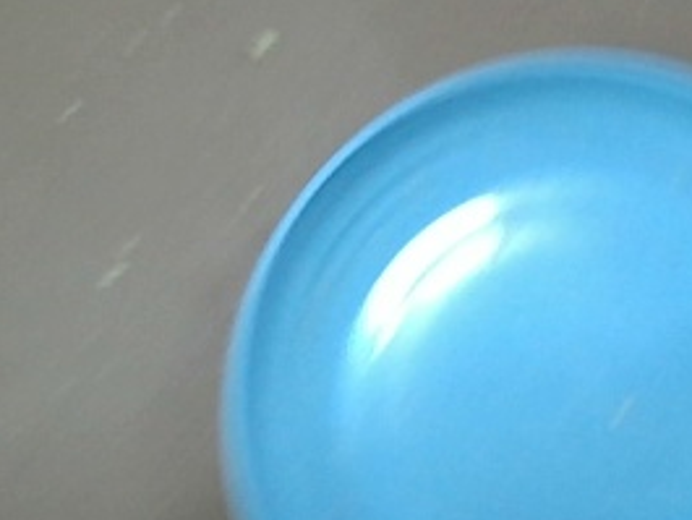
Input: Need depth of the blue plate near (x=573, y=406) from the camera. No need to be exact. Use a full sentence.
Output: From the lens, the blue plate near (x=573, y=406) is about 295mm away.
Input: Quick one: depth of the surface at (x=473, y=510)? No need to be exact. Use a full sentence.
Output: The scene depth at the surface at (x=473, y=510) is 290mm.
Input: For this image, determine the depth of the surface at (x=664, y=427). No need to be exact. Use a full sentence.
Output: By my estimate, the surface at (x=664, y=427) is 295mm from the camera.
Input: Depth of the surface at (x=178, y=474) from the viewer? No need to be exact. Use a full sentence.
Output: The camera is separated from the surface at (x=178, y=474) by 295mm.
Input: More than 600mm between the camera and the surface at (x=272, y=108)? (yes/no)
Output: no
